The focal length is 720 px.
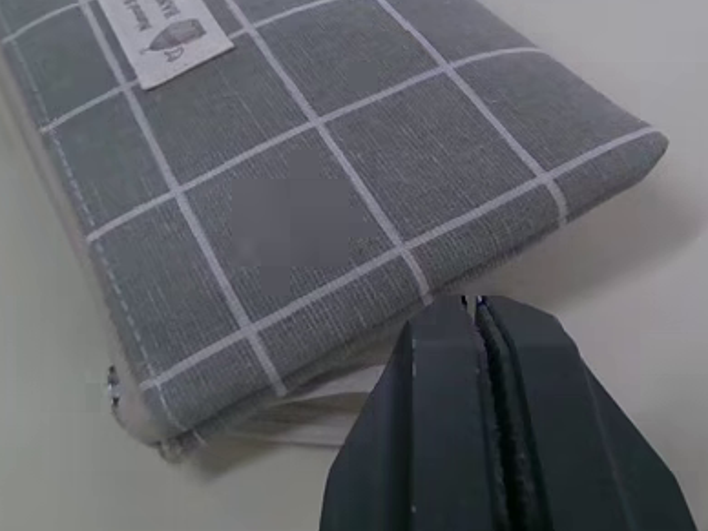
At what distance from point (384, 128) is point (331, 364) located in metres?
0.06

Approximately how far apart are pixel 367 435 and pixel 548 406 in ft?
0.06

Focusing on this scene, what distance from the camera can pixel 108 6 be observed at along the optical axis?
0.652 feet

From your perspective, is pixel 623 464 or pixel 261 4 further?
pixel 261 4

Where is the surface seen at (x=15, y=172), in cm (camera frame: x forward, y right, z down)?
(17.7, -8.1, -2.2)

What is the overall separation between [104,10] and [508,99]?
4.40 inches

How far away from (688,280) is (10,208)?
0.16 metres

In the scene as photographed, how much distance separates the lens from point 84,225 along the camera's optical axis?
157 millimetres

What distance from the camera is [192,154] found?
0.543 feet

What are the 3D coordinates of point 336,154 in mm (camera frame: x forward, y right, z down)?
(159, -3, -24)

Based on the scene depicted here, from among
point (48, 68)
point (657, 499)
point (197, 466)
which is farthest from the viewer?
point (48, 68)

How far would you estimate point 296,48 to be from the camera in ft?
0.59

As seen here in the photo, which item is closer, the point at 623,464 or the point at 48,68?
the point at 623,464

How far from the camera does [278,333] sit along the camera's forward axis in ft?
0.45

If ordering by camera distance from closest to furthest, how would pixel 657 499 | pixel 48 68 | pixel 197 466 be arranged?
pixel 657 499, pixel 197 466, pixel 48 68

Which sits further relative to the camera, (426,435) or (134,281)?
(134,281)

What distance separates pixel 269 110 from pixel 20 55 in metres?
0.07

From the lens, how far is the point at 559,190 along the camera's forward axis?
0.15 m

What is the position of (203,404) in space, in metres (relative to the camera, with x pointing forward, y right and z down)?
(0.132, -0.027, 0.025)

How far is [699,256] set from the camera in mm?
162

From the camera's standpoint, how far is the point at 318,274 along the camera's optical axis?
14.3cm

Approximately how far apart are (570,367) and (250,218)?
3.67 inches

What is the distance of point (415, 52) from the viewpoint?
0.578 feet
